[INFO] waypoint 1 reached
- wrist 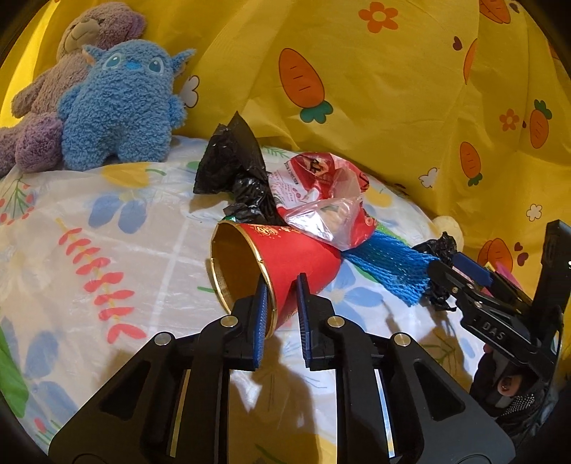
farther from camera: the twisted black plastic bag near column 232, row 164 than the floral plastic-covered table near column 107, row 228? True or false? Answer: True
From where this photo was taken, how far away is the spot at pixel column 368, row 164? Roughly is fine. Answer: 0.44 meters
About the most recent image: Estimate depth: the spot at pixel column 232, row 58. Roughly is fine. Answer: 0.23 meters
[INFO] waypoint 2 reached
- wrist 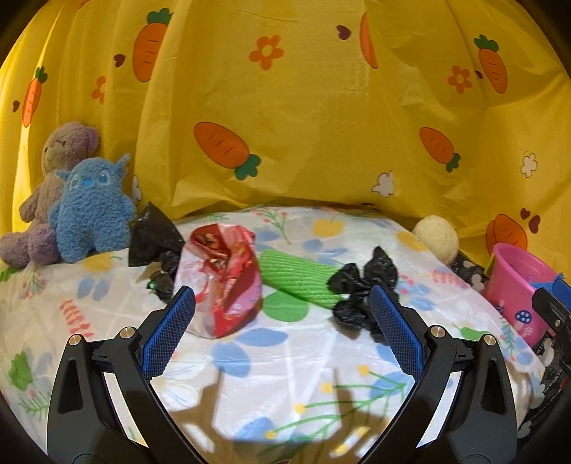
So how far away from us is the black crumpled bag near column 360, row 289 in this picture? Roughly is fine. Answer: 0.22 meters
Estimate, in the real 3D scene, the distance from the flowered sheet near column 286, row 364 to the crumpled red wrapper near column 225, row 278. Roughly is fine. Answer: 0.11 meters
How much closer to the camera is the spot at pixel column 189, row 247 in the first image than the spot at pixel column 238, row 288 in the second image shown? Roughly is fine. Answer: 0.04 meters
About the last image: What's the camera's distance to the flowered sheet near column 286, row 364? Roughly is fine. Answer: 0.18 meters
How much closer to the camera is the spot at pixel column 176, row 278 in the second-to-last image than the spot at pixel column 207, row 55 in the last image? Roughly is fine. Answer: 0.17 meters
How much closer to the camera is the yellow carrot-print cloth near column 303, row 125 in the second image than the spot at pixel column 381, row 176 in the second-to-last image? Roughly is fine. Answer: 0.08 meters
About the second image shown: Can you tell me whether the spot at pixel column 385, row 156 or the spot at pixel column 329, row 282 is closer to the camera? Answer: The spot at pixel column 329, row 282
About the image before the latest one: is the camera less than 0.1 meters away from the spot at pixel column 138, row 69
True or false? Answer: False
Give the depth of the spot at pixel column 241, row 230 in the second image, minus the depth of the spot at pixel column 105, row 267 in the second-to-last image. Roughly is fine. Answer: 0.13 meters
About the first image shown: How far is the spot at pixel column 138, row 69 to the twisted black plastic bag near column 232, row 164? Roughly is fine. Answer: 0.20 meters
